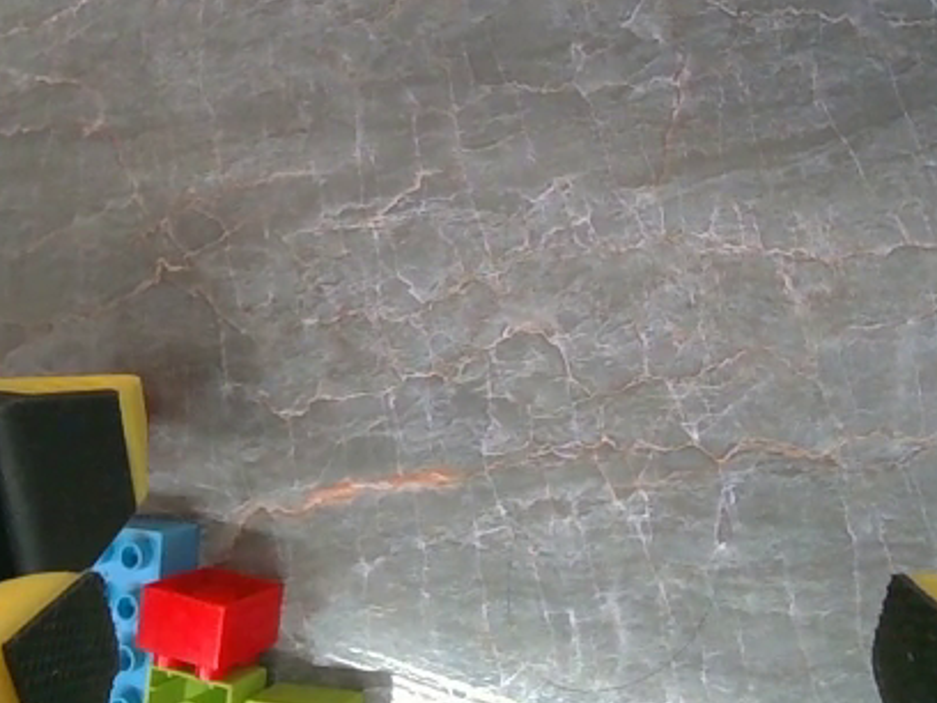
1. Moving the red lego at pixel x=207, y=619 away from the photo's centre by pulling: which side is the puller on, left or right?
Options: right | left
left
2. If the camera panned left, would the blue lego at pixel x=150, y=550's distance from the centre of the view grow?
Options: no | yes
no
